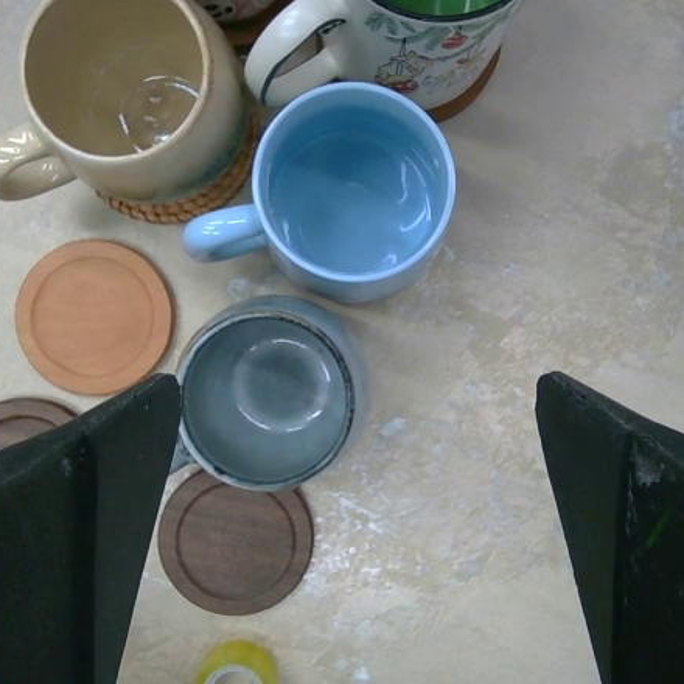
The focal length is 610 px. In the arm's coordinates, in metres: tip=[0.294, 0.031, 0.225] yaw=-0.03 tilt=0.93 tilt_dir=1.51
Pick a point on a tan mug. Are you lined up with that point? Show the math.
Tan mug: pixel (131, 70)
Where the gripper would land, going straight down: (347, 365)
Gap right in the image ≈ -0.114 m
Gap up in the image ≈ 0.154 m
Image right, in the arm's axes = (cos(yaw), sin(yaw)) = (cos(-0.03), sin(-0.03)) = (1.000, -0.030)
Image up, in the arm's axes = (-sin(yaw), cos(yaw)) = (0.030, 1.000)
Move = gap right * image right + gap up * image up = -0.114 * (1.000, -0.030) + 0.154 * (0.030, 1.000) = (-0.109, 0.157) m
Goal = tip + move = (0.294, 0.031) + (-0.109, 0.157) = (0.185, 0.188) m
Distance to move = sqrt((-0.109)^2 + 0.157^2) = 0.191 m
Lined up (within 0.02 m)? 0.191 >= 0.02, so no
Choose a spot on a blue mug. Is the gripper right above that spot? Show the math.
Blue mug: pixel (353, 177)
Where the gripper would land, going straight down: (347, 365)
Gap right in the image ≈ 0.006 m
Gap up in the image ≈ 0.105 m
Image right, in the arm's axes = (cos(yaw), sin(yaw)) = (cos(-0.03), sin(-0.03)) = (1.000, -0.030)
Image up, in the arm's axes = (-sin(yaw), cos(yaw)) = (0.030, 1.000)
Move = gap right * image right + gap up * image up = 0.006 * (1.000, -0.030) + 0.105 * (0.030, 1.000) = (0.009, 0.105) m
Goal = tip + move = (0.294, 0.031) + (0.009, 0.105) = (0.303, 0.136) m
Distance to move = sqrt(0.009^2 + 0.105^2) = 0.105 m
Lined up (within 0.02 m)? 0.105 >= 0.02, so no
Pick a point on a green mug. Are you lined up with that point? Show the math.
Green mug: pixel (408, 14)
Where the gripper would land, going straight down: (347, 365)
Gap right in the image ≈ 0.024 m
Gap up in the image ≈ 0.142 m
Image right, in the arm's axes = (cos(yaw), sin(yaw)) = (cos(-0.03), sin(-0.03)) = (1.000, -0.030)
Image up, in the arm's axes = (-sin(yaw), cos(yaw)) = (0.030, 1.000)
Move = gap right * image right + gap up * image up = 0.024 * (1.000, -0.030) + 0.142 * (0.030, 1.000) = (0.028, 0.141) m
Goal = tip + move = (0.294, 0.031) + (0.028, 0.141) = (0.322, 0.172) m
Distance to move = sqrt(0.028^2 + 0.141^2) = 0.144 m
Lined up (within 0.02 m)? 0.144 >= 0.02, so no
